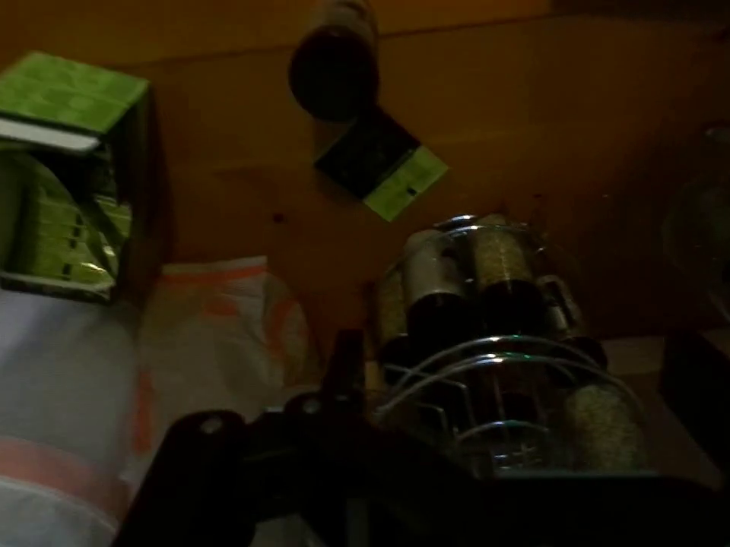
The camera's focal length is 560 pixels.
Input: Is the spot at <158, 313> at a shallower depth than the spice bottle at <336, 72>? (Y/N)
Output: N
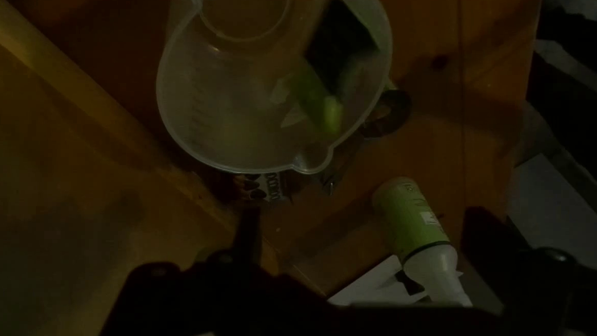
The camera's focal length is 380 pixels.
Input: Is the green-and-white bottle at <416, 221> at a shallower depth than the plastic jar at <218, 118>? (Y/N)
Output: N
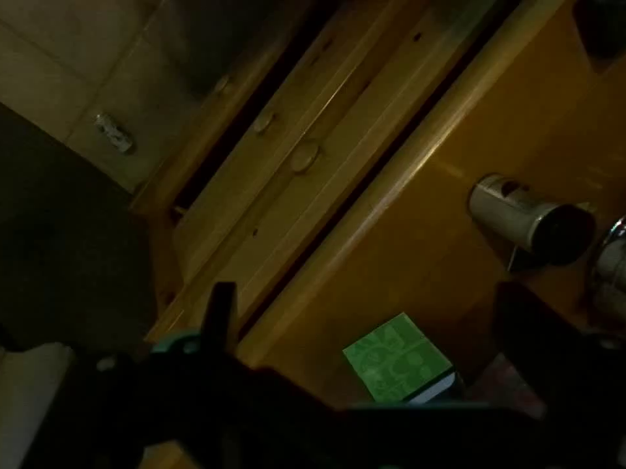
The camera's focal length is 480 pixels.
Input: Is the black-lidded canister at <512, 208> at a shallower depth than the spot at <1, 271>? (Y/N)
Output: Y
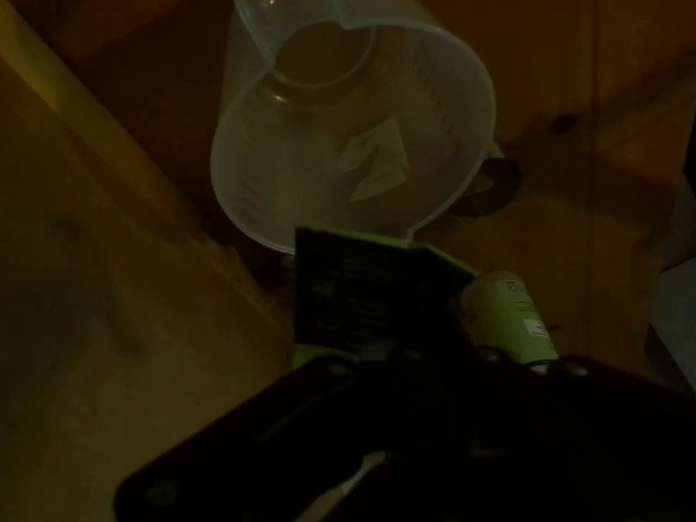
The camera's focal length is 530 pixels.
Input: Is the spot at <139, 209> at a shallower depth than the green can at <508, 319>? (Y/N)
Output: Y
